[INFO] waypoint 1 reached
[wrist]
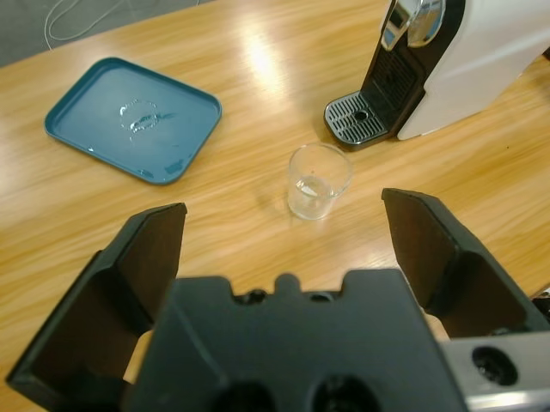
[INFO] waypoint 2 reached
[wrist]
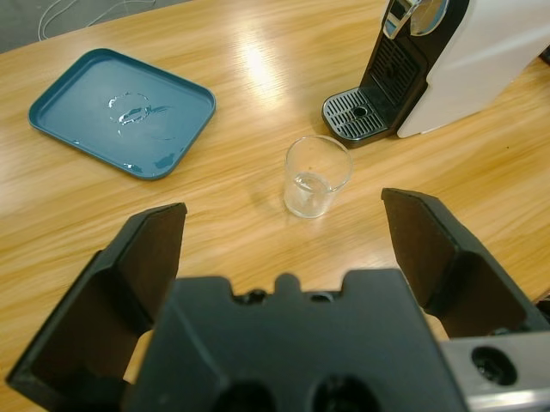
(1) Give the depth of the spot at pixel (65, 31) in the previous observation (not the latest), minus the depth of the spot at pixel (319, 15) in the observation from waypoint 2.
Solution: 96.5 cm
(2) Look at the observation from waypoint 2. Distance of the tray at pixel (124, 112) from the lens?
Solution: 37.2 cm
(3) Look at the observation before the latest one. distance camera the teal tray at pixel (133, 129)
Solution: 38.6 cm
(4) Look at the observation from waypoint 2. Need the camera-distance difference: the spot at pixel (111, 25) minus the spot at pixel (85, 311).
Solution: 37.2 cm
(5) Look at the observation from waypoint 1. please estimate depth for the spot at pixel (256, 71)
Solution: 43.3 cm
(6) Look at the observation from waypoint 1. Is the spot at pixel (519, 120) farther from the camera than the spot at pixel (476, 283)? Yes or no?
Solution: yes
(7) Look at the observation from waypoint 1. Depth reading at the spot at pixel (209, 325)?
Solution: 4.9 cm
